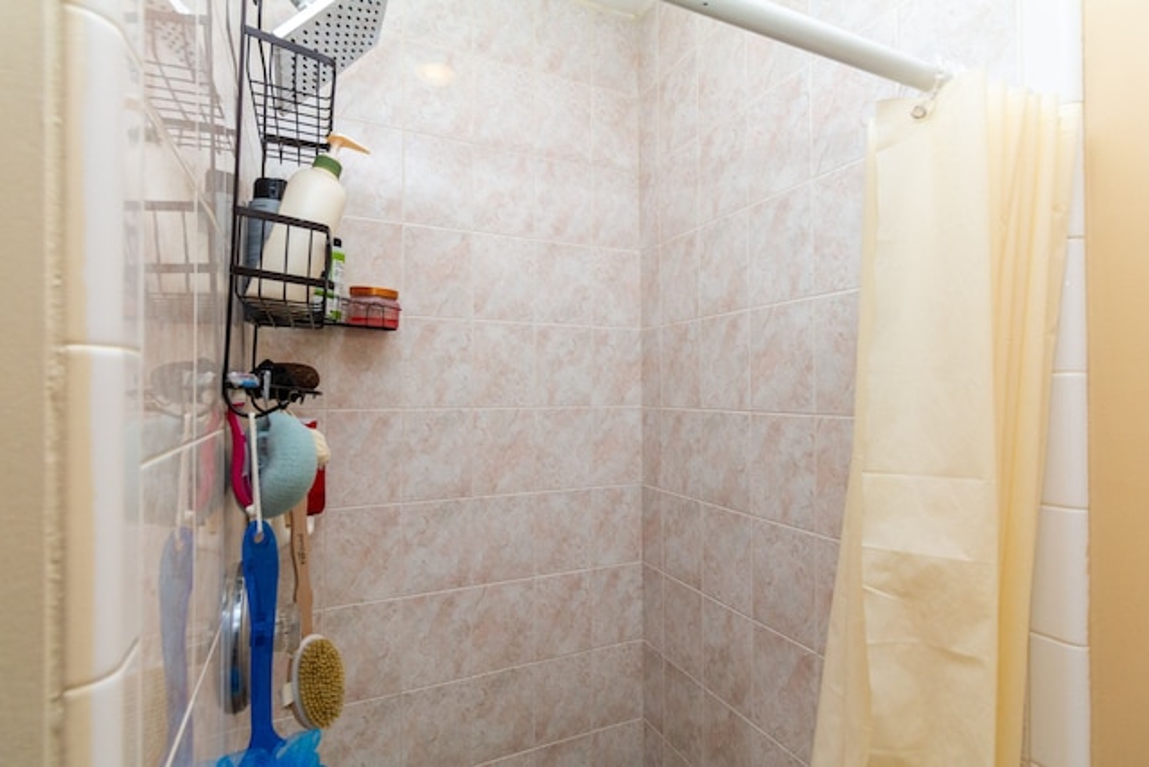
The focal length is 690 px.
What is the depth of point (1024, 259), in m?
0.880
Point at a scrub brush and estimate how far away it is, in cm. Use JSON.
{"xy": [315, 649], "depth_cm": 96.6}
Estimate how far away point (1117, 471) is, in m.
0.850
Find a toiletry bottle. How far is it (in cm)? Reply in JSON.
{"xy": [302, 241], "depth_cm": 97.3}
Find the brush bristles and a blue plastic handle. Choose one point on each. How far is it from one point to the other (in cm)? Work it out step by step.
Brush bristles: at (320, 683), depth ≈ 95.8 cm
Blue plastic handle: at (261, 629), depth ≈ 81.4 cm
Offset in the image plane ≈ 12.8 cm
Depth offset = 95.8 - 81.4 = 14.4 cm
Total distance = √(offset in the image plane² + depth offset²) = √(12.8² + 14.4²) = 19.3 cm
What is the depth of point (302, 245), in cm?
97.2
